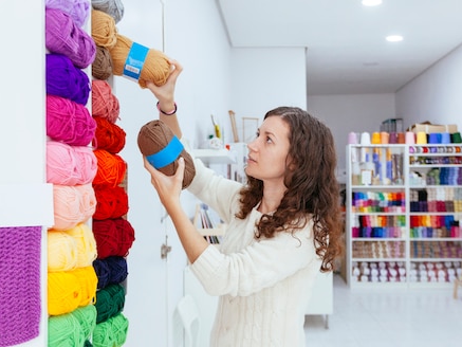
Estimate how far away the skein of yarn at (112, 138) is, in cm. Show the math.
Opposite edges: (109, 121), (110, 153)
True size ≈ 6.7 cm
Apparent size = sqrt((110 - 109)^2 + (153 - 121)^2) = 32 px
Focal length ≈ 510 px
Depth = focal length * true size / apparent size = 510 * 6.7 / 32 = 106.8 cm
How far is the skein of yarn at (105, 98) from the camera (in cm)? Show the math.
Opposite edges: (106, 81), (106, 119)
True size ≈ 7.9 cm
Apparent size = 119 - 81 = 38 px
Depth = focal length * true size / apparent size = 510 * 7.9 / 38 = 106.0 cm
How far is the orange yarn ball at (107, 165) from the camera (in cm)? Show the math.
Opposite edges: (103, 149), (103, 186)
True size ≈ 7.5 cm
Apparent size = 186 - 149 = 37 px
Depth = focal length * true size / apparent size = 510 * 7.5 / 37 = 103.4 cm
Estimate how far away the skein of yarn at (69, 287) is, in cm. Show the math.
Opposite edges: (47, 289), (96, 289)
True size ≈ 7.5 cm
Apparent size = 96 - 47 = 49 px
Depth = focal length * true size / apparent size = 510 * 7.5 / 49 = 78.1 cm
